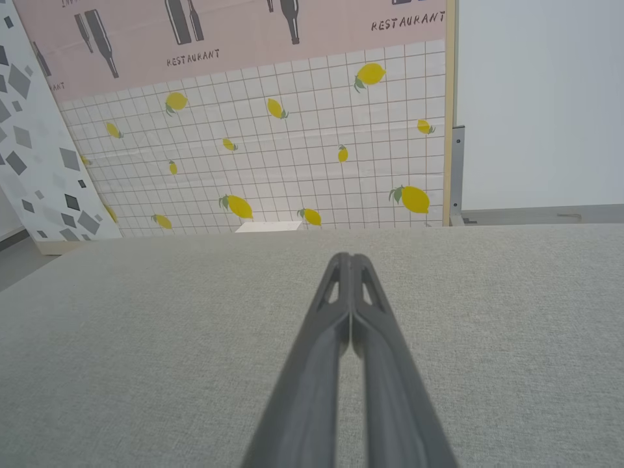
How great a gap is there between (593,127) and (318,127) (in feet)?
2.624

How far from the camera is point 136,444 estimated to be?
24.1 cm

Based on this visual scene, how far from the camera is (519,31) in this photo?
0.789 meters

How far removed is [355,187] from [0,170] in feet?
4.714

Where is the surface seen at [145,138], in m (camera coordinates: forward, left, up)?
(1.072, 0.534, 0.312)

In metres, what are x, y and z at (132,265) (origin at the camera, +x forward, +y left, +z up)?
(0.498, 0.265, -0.047)

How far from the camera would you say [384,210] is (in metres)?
0.964

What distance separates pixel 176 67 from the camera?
3.050 feet

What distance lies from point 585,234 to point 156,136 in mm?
1129

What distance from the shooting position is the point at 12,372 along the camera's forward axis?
337mm

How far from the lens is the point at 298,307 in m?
0.336

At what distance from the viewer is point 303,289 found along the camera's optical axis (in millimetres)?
362

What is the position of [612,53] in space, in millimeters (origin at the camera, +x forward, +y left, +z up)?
(748, -798, 481)

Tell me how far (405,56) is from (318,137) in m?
0.304

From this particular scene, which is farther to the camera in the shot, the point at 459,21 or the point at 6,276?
the point at 6,276

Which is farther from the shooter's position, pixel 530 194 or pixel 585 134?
pixel 530 194

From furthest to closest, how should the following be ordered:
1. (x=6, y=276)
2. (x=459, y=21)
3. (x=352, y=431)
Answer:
(x=6, y=276) > (x=459, y=21) > (x=352, y=431)

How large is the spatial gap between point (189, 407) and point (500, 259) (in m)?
0.341

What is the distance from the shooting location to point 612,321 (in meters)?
0.241

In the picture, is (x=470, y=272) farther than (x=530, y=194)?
No

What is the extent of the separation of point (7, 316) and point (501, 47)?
117.5 centimetres

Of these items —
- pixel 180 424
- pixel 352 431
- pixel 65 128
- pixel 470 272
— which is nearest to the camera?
pixel 352 431

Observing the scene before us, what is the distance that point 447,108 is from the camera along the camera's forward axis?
781 mm
